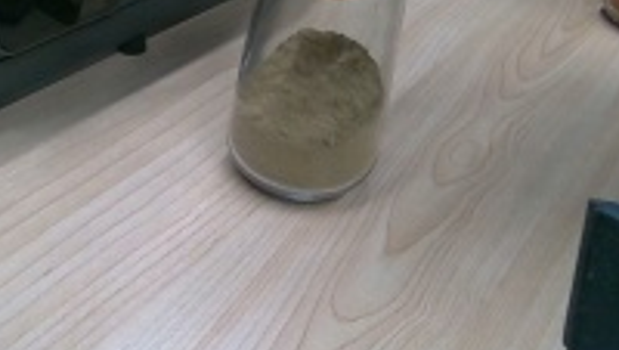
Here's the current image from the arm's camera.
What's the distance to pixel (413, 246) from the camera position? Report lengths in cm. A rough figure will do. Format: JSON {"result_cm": 29}
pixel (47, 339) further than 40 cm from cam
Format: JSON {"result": false}
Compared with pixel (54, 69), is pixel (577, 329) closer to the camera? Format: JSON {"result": true}
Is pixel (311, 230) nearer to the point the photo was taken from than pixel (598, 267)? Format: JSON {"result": false}
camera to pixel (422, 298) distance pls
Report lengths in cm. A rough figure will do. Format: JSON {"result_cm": 26}
